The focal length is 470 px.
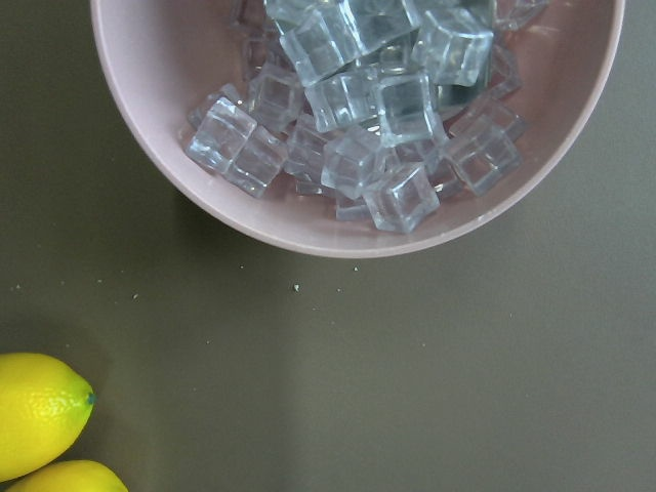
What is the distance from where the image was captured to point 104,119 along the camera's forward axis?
282 mm

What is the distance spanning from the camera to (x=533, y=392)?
0.292 m

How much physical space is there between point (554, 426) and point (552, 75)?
0.210 meters

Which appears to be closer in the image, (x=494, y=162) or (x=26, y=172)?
(x=494, y=162)

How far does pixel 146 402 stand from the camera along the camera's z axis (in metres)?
0.300

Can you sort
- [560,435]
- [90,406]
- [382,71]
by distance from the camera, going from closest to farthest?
1. [382,71]
2. [90,406]
3. [560,435]

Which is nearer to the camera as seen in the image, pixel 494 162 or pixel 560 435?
pixel 494 162

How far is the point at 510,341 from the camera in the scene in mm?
289

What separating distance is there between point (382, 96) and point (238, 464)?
0.242 m

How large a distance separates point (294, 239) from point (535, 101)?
0.127 m

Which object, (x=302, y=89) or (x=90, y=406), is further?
(x=90, y=406)

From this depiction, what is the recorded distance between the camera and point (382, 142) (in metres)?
0.200

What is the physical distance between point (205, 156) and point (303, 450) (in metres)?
0.195

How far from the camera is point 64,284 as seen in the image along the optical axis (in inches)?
11.55

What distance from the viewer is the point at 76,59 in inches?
11.00

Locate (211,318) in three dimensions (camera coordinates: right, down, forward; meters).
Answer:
(-0.073, 0.046, 0.293)

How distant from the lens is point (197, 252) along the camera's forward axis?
28.9cm

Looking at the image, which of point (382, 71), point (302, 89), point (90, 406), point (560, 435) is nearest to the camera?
point (382, 71)

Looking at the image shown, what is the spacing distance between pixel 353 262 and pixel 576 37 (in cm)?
16.0

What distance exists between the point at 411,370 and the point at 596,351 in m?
0.112

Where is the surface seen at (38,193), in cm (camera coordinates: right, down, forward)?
(-17.7, -3.1, 28.8)

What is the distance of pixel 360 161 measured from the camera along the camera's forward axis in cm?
20.3

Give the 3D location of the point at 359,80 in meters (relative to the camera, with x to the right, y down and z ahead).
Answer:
(0.012, -0.067, 0.193)
